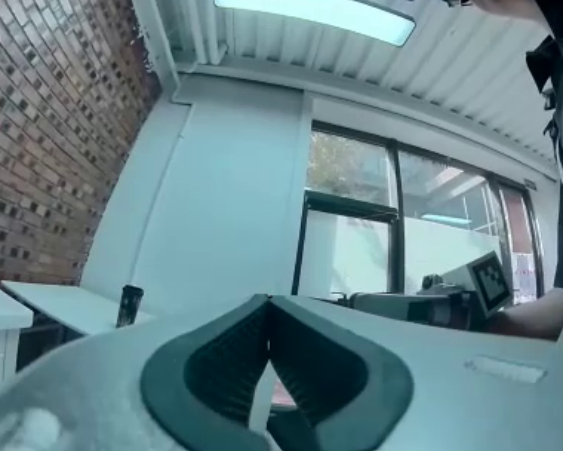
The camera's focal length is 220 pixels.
Q: Compare the bottle at (131,304) with the surface at (92,202): which one is closer to the camera? Answer in a sentence.
A: Weighing the bottle at (131,304) against the surface at (92,202) for camera distance, the nearer is the bottle at (131,304).
Q: Compare the surface at (467,196) with the surface at (71,294): which one is closer to the camera? Answer in a sentence.
A: Weighing the surface at (467,196) against the surface at (71,294) for camera distance, the nearer is the surface at (71,294).
Q: Compare the surface at (150,175) with the surface at (421,269): which one is closer to the camera? Answer in a sentence.
A: Weighing the surface at (150,175) against the surface at (421,269) for camera distance, the nearer is the surface at (150,175).
Q: Compare the surface at (144,20) with the surface at (388,120): which one is closer to the camera? Answer in a sentence.
A: Weighing the surface at (144,20) against the surface at (388,120) for camera distance, the nearer is the surface at (144,20).
